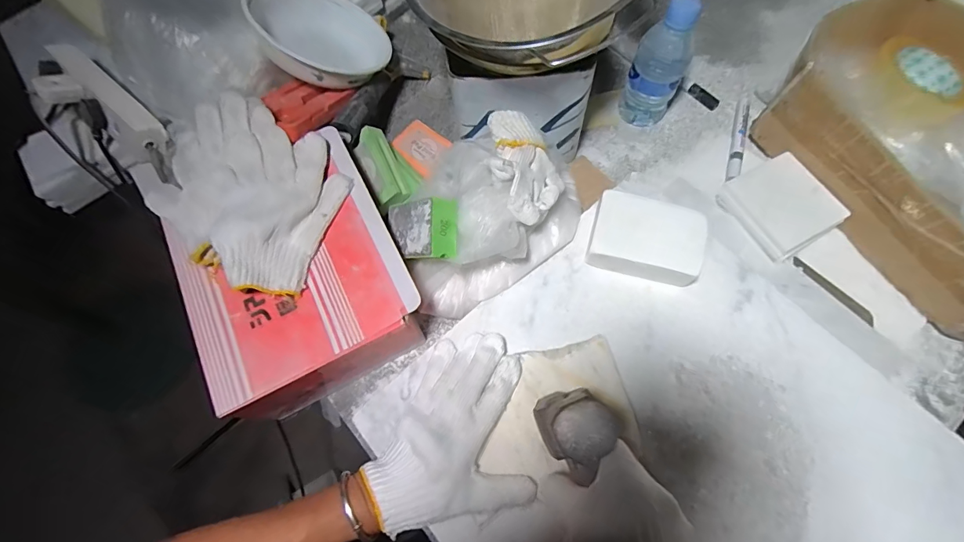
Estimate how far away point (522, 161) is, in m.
0.41
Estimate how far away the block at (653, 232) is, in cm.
44.9
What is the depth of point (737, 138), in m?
0.54
